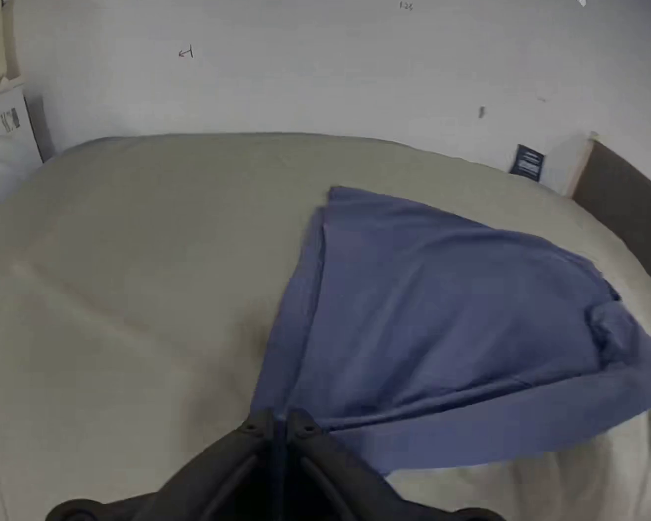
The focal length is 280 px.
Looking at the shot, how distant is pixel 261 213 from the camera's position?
15.54 inches

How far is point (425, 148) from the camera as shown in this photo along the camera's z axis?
924mm

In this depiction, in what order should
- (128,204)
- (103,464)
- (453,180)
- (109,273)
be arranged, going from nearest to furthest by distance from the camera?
(103,464)
(109,273)
(128,204)
(453,180)

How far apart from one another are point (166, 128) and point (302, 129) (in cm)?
45.6

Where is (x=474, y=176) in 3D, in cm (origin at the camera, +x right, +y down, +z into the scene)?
(44.6, -25.7, 75.5)

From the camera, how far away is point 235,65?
70.3 centimetres

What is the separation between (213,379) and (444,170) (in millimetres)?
760

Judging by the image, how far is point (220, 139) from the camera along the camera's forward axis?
2.340 ft

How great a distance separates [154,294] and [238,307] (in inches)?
3.67

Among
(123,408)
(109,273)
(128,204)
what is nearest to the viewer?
(123,408)

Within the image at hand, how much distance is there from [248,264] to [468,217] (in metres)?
0.422

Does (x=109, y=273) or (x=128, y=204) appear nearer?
(x=109, y=273)

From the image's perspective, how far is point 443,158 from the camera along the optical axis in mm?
853

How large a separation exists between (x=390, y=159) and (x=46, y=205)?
804mm

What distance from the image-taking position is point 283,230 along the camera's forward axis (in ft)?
1.199

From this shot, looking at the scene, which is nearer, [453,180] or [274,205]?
[274,205]

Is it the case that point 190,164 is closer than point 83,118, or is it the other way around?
point 190,164

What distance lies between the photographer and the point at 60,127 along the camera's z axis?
67.2 centimetres

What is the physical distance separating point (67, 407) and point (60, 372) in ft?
0.129

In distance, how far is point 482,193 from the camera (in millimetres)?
645

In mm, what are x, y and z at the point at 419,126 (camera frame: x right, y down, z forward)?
(329, -458, 872)

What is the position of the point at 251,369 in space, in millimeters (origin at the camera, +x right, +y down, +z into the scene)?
(-59, 89, 210)

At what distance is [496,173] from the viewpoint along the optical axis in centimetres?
87.4
